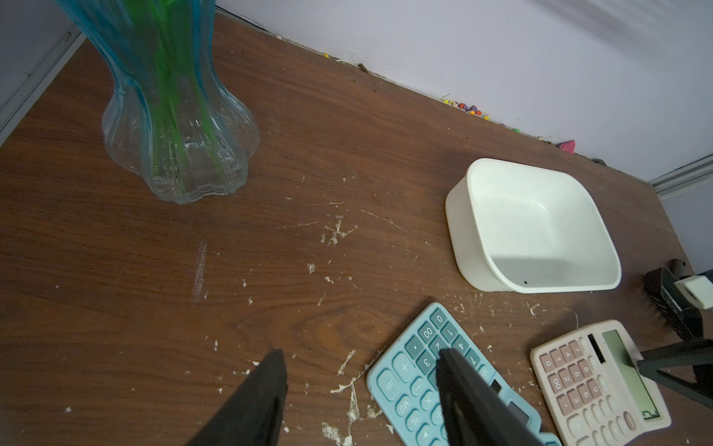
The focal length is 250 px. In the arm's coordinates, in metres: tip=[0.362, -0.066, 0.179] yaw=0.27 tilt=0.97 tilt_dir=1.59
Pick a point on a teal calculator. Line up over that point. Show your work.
Teal calculator: at (420, 371)
Where the gripper would land: (299, 356)
Gap right in the picture: about 0.118 m
Gap up in the picture: about -0.013 m
Picture right, in the arm's axes = (cos(yaw), sin(yaw)) = (cos(0.27), sin(0.27)) = (0.964, 0.267)
Picture up, in the arm's axes = (-sin(yaw), cos(yaw)) = (-0.267, 0.964)
Move = gap right * picture right + gap up * picture up = 0.118 * (0.964, 0.267) + (-0.013) * (-0.267, 0.964) = (0.117, 0.019) m
New position = tip + move = (0.362, -0.066) + (0.117, 0.019) = (0.479, -0.047) m
Distance to move = sqrt(0.117^2 + 0.019^2) = 0.119 m
Lined up before moving (within 0.02 m)? 0.119 >= 0.02, so no
